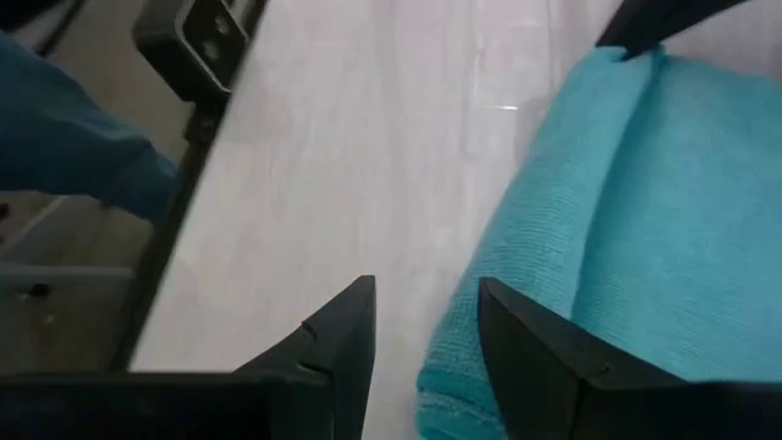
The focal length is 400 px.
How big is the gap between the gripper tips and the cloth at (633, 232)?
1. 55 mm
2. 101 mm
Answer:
2
